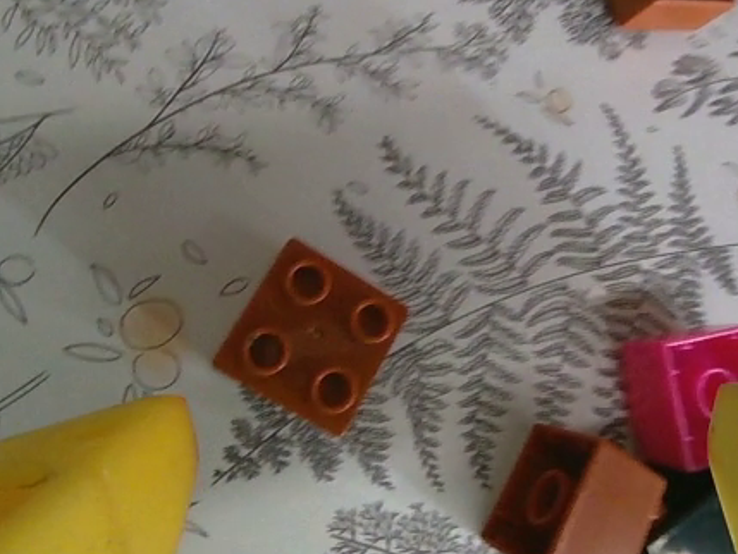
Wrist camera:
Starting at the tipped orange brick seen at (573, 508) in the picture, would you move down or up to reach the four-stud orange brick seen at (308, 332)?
Up
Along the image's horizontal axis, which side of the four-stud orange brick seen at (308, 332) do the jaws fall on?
Right
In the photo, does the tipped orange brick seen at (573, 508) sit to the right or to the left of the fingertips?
Right
